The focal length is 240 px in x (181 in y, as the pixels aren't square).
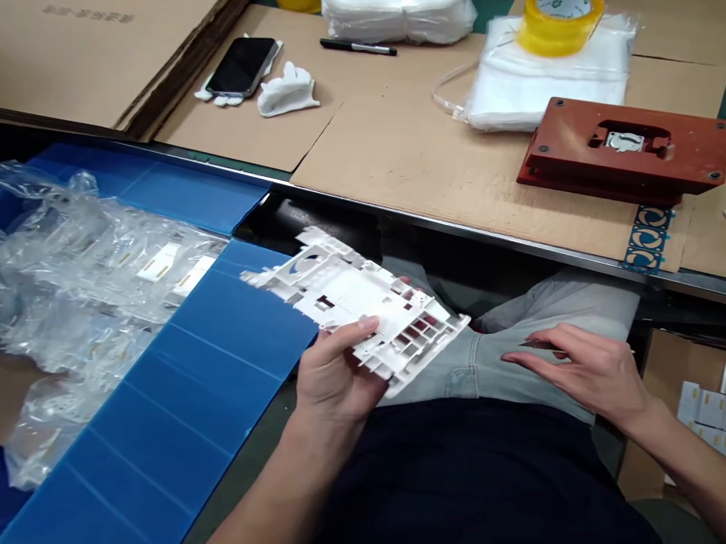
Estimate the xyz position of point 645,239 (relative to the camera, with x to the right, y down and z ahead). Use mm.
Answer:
(350, -56, 217)

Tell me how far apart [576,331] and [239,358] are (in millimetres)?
402

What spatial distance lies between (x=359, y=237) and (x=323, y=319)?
0.893 metres

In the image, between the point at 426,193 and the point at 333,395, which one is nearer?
the point at 333,395

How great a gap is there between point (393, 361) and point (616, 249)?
318mm

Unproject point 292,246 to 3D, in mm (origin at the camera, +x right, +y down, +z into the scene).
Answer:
(-312, -163, 1311)

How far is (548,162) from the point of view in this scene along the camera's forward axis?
0.770ft

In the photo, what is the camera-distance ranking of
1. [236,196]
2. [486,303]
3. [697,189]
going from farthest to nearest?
[486,303], [236,196], [697,189]

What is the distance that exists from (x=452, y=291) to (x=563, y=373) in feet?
2.470

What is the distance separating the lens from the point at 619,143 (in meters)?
0.207

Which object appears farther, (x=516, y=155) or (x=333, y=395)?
(x=516, y=155)

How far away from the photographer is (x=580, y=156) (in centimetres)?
21.1

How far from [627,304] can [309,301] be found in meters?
0.455

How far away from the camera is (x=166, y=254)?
0.564 metres

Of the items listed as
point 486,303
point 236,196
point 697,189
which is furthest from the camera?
point 486,303

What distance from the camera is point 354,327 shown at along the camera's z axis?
19.7cm

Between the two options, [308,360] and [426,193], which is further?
[426,193]

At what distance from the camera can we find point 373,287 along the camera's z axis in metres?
0.227

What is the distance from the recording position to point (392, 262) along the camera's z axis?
2.576 ft

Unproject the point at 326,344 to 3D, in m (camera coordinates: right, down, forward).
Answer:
(-0.025, 0.071, 0.197)

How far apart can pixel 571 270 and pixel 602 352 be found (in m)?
0.303

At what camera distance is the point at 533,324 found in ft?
1.181

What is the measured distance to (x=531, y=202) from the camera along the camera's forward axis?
278 mm
